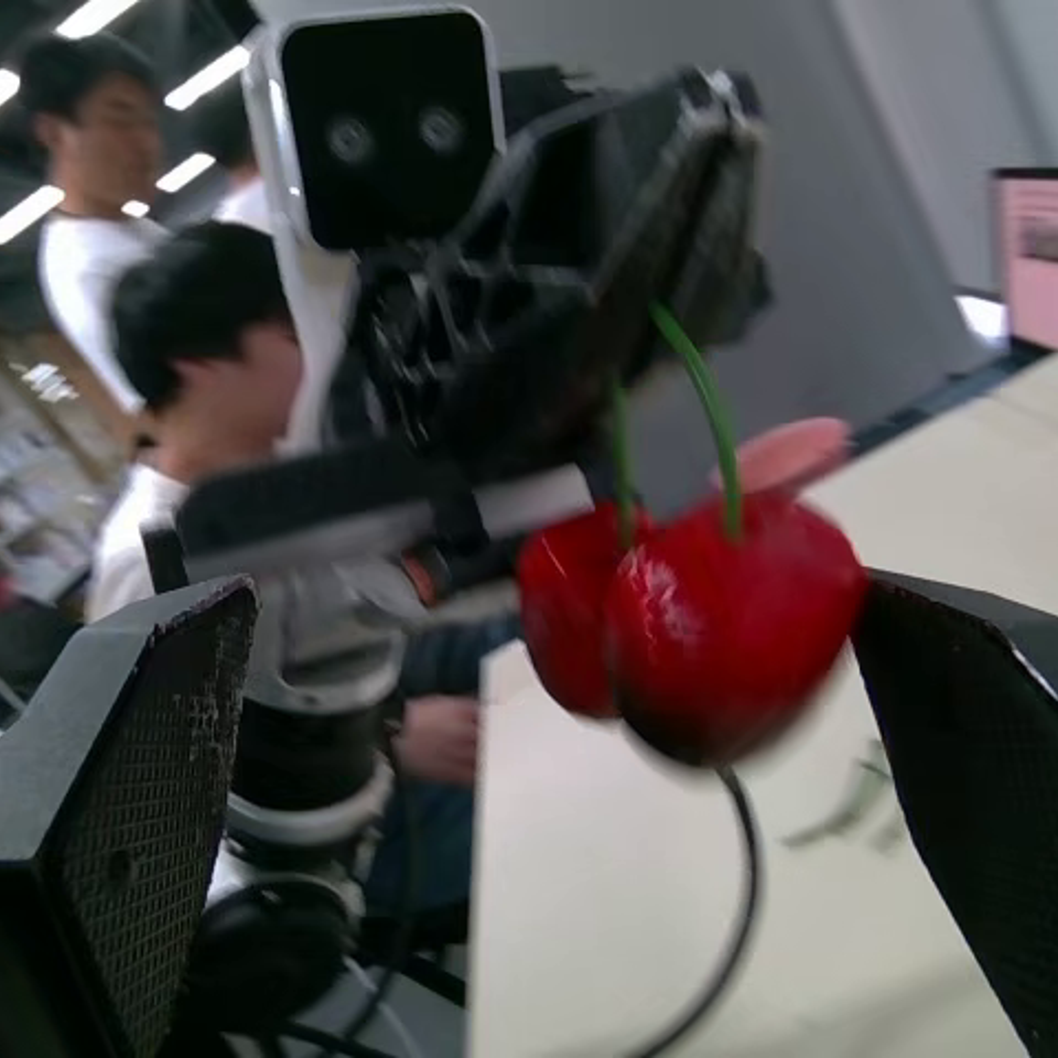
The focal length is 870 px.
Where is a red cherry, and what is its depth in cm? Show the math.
Pixel: (728, 629)
Edges: (645, 742), (799, 505)
Apparent size = √((799 − 645)² + (742 − 505)²) = 283 px
True size ≈ 3.0 cm
Distance from the camera = focal length × true size ÷ apparent size = 870 × 3.0 ÷ 283 = 9.2 cm
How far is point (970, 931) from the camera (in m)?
0.079
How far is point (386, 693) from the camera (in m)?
0.288
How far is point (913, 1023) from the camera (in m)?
0.258
